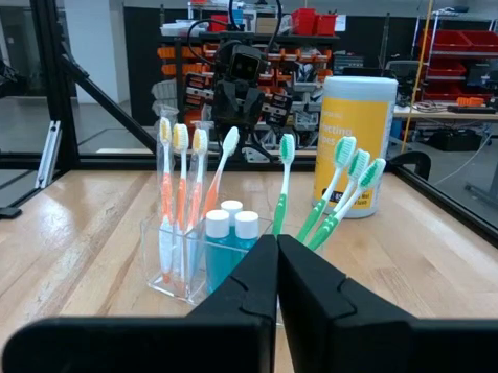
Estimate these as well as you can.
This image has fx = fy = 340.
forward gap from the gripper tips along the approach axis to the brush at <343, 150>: 214 millimeters
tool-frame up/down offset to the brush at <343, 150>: down 22 millimeters
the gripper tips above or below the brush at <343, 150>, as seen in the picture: below
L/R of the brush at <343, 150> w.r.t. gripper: right
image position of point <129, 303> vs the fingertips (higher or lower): lower
